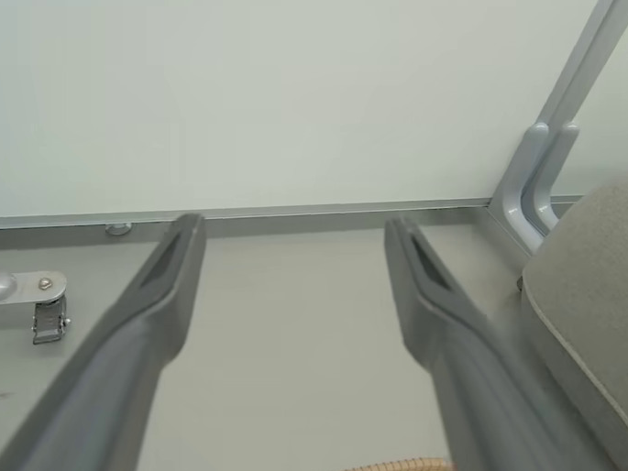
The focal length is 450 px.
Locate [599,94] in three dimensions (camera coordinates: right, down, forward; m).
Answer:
(0.461, -0.228, 0.732)

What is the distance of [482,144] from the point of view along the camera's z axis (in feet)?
2.389

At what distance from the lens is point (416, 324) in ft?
0.283

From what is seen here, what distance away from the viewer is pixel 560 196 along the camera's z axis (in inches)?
34.87

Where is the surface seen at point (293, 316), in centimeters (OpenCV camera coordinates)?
(-2.9, 11.4, 64.2)

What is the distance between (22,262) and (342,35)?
53.9 cm

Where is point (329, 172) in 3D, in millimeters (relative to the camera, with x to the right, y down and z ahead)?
(24, -96, 674)

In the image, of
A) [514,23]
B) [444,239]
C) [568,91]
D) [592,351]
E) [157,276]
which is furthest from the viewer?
[444,239]

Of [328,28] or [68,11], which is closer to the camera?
[68,11]

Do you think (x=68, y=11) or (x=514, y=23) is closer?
(x=68, y=11)

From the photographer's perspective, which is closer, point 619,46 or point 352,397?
point 352,397

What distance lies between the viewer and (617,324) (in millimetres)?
485

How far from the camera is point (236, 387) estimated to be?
1.802ft

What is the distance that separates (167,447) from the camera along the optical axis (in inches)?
19.00

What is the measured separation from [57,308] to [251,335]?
0.799 ft

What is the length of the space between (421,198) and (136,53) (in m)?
0.506

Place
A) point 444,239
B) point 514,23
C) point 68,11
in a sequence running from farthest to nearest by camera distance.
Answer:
point 444,239 > point 514,23 > point 68,11

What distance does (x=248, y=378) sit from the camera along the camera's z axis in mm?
560

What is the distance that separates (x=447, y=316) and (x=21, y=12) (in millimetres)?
513

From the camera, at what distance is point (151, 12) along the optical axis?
0.446 meters

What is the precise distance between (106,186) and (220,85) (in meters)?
0.206

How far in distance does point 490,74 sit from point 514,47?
4.6cm

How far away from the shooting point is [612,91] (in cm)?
73.5
